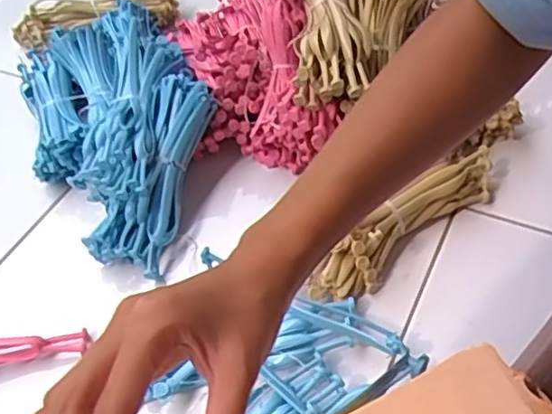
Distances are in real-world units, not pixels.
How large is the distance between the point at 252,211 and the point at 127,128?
244 mm

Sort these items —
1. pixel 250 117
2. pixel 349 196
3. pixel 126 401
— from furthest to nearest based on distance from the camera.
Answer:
pixel 250 117 → pixel 349 196 → pixel 126 401

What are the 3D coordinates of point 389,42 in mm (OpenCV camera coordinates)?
(113, -164, 630)

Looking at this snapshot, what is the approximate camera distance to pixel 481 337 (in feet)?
1.816

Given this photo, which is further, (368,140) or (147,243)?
(147,243)

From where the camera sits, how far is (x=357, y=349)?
21.54 inches

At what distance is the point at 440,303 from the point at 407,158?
28.7cm

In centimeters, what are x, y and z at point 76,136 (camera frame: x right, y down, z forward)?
(-21.1, -7.5, 66.8)

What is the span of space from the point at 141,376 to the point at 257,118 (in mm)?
450

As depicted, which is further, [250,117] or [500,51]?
[250,117]

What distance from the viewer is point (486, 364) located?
271 mm

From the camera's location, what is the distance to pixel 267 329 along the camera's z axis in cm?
27.6

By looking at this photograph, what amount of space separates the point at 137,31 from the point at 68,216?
22.9 centimetres

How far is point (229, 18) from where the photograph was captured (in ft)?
2.484

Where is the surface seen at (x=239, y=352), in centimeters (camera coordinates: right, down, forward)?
(-1.5, 6.0, 26.3)

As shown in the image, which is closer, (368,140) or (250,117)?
(368,140)

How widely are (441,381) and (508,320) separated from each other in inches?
12.57

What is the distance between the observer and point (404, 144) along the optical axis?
326 mm

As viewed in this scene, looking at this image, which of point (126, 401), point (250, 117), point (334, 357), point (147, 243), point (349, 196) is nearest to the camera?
point (126, 401)

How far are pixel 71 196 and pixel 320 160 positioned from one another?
437 mm

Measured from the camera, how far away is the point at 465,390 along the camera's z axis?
266 mm

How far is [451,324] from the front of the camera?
56.6 centimetres

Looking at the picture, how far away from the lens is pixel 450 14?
1.126 feet
